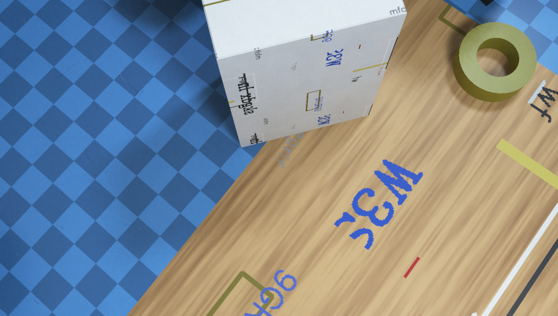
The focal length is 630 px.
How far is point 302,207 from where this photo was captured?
1.527 feet

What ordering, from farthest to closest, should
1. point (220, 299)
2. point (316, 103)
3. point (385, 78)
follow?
1. point (385, 78)
2. point (220, 299)
3. point (316, 103)

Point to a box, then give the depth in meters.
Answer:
[301, 60], 0.347 meters

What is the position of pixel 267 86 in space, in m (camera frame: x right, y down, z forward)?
(-0.007, -0.042, 0.371)

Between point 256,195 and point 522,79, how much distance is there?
0.217m

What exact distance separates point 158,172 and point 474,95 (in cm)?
25.0

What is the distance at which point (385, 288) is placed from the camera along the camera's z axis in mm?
449

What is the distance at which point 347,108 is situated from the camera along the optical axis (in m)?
0.452

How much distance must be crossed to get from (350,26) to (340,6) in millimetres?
12

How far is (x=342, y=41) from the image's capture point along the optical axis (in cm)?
33.6

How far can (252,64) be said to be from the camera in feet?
1.098

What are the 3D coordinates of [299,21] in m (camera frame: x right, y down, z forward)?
(0.011, -0.070, 0.322)

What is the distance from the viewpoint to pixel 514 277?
450mm

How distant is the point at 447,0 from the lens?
1.663ft

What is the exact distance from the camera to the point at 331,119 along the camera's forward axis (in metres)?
0.467

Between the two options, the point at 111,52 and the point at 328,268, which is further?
the point at 111,52

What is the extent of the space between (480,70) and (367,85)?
109mm

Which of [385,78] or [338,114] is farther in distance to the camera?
[385,78]
